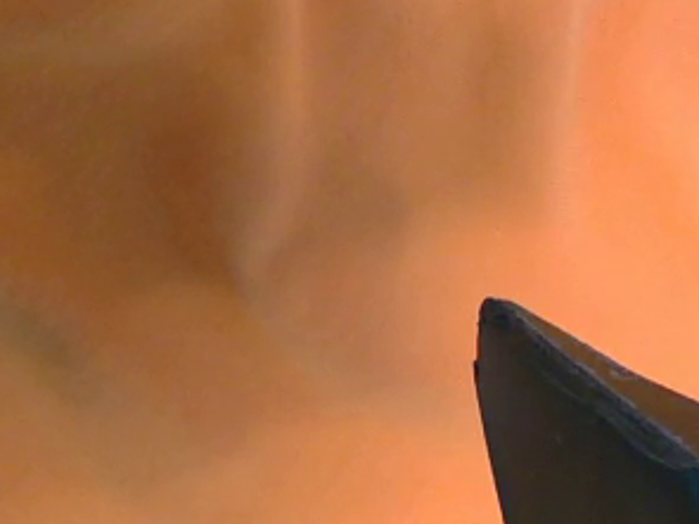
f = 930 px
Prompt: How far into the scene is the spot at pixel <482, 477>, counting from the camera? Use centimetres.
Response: about 25.7 cm

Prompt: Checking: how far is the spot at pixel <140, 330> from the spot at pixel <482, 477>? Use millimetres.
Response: about 123 mm

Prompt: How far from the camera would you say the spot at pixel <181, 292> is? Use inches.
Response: about 6.7 in

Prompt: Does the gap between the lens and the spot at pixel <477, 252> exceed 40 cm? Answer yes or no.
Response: no

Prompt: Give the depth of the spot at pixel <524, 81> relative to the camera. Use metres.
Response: about 0.180 m

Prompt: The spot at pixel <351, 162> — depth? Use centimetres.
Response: about 17.1 cm

